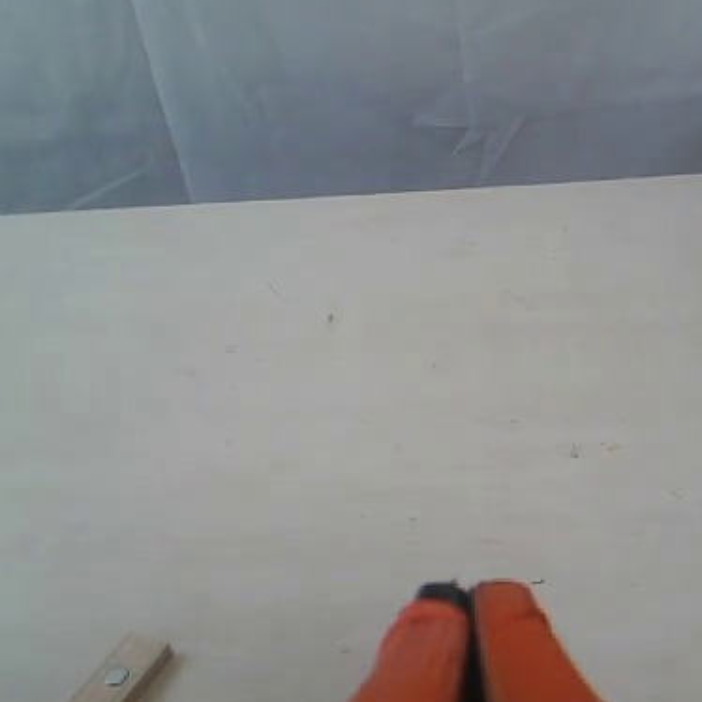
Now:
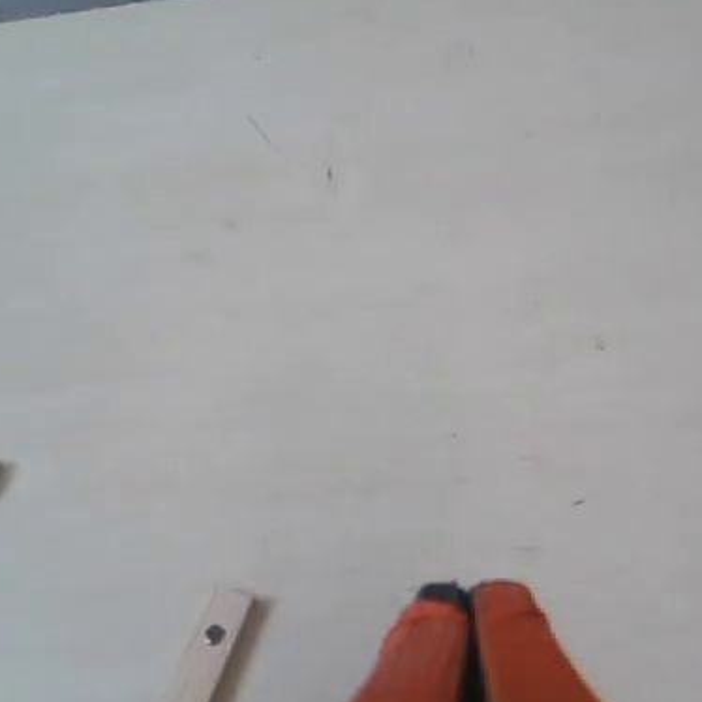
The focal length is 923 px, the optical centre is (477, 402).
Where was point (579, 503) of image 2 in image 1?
[535, 586]
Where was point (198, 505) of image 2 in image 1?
[130, 563]
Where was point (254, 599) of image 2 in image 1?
[168, 649]
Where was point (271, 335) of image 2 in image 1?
[245, 430]
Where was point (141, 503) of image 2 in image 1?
[71, 558]
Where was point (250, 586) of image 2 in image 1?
[166, 637]
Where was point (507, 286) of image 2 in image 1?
[485, 408]
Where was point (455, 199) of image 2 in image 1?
[445, 345]
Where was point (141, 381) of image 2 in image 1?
[105, 458]
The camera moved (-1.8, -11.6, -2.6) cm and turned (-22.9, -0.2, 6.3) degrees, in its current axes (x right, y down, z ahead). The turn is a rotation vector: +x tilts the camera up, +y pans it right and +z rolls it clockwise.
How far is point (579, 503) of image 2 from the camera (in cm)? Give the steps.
Match in image 1: (535, 586)
Lens distortion: small
Without the rotation = (535, 586) rotated by (22.9, 0.2, -6.3) degrees = (538, 205)
Parallax in y = 205 - 503 = -298 px
Pixels from centre = 205 - 402 = -197 px
Depth = (focal length * move down - pixels from centre * move ahead) / parallax = (923 * (-11.6) - (-197) * (-2.6)) / (-298) = (-10706.8 - 512.2) / (-298) = -11219 / (-298) = 37.6 cm
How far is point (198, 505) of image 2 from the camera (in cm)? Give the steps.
Match in image 1: (130, 563)
Lens distortion: small
Without the rotation = (130, 563) rotated by (22.9, 0.2, -6.3) degrees = (132, 227)
Parallax in y = 227 - 505 = -278 px
Pixels from centre = 227 - 402 = -175 px
Depth = (focal length * move down - pixels from centre * move ahead) / parallax = (923 * (-11.6) - (-175) * (-2.6)) / (-278) = (-10706.8 - 455) / (-278) = -11161.8 / (-278) = 40.2 cm
